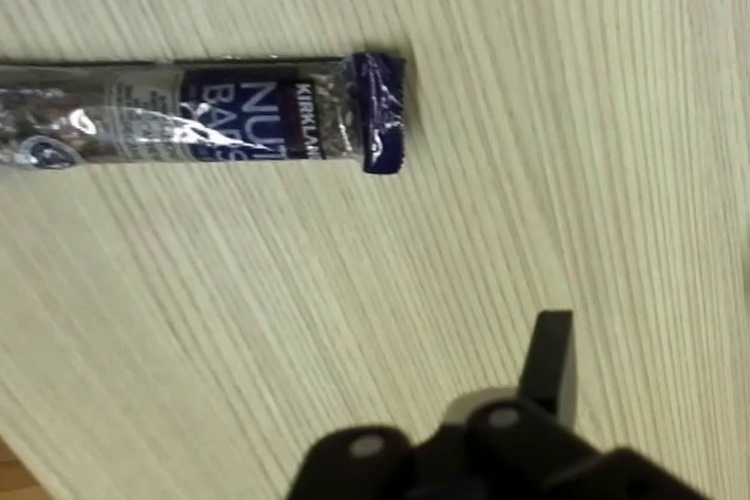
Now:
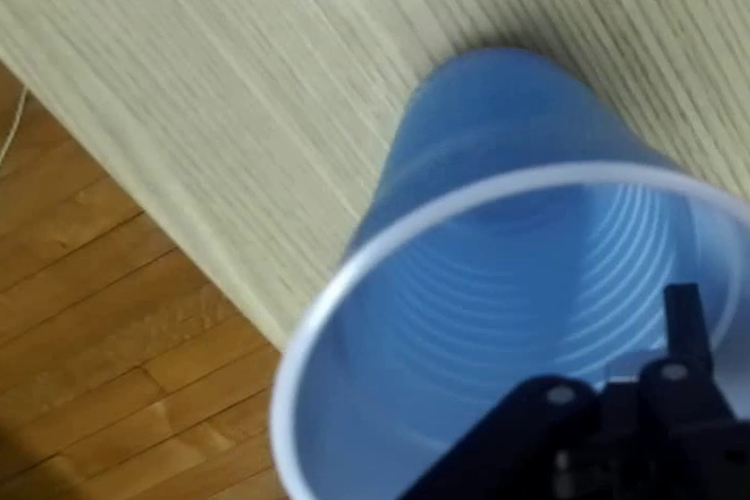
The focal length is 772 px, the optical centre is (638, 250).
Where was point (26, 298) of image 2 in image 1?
out of view
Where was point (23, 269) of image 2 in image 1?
out of view
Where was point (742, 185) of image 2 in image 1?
out of view
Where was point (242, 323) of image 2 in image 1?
out of view
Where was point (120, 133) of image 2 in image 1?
out of view
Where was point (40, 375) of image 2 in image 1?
out of view
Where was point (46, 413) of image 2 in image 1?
out of view
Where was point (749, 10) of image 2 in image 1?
out of view
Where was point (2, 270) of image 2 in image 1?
out of view
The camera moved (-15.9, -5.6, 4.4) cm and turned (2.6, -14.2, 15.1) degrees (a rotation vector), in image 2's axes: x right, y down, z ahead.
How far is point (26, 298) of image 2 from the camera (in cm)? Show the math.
Match in image 1: out of view, so can't triangulate
Estimated depth ≈ 102.8 cm
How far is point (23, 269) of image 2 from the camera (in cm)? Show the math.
Match in image 1: out of view, so can't triangulate
Estimated depth ≈ 101.0 cm
